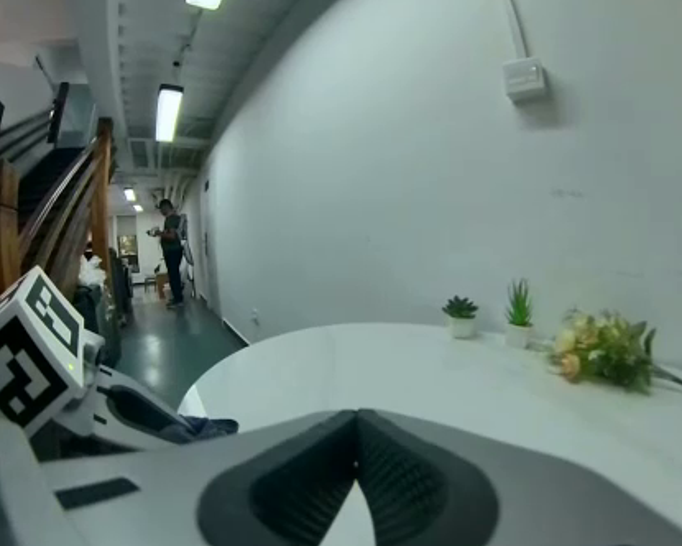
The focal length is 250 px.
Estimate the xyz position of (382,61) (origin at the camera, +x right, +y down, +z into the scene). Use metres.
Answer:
(0.131, -0.746, 0.720)

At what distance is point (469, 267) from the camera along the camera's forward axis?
57.0 centimetres

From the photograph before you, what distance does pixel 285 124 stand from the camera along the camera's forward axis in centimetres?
127.8

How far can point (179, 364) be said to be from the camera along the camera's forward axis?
1.736 m

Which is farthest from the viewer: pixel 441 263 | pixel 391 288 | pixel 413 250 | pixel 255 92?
pixel 255 92

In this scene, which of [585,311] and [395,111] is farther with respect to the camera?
[395,111]

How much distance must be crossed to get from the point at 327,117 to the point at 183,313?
10.650 ft

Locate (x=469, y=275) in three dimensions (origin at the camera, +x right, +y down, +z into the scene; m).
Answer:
(0.319, 0.004, 0.571)

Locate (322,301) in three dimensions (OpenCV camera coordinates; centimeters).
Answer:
(-8.0, 12.6, 108.1)

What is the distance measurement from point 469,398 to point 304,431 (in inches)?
11.63

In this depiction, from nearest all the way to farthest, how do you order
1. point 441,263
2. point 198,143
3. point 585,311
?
point 585,311 < point 441,263 < point 198,143

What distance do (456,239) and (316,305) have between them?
71.5 cm

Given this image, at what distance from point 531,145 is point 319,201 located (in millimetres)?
809

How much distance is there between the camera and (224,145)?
234.9 centimetres

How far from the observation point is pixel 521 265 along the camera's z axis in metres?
0.469

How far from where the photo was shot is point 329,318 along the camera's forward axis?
1053 mm

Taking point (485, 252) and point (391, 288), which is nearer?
point (485, 252)

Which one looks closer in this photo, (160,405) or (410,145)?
(160,405)

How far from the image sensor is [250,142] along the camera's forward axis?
67.77 inches

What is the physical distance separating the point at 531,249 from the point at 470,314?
201 millimetres

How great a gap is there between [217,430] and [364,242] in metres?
0.733

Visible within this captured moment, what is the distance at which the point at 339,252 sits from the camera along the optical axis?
972 millimetres

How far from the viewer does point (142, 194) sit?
389.0 cm
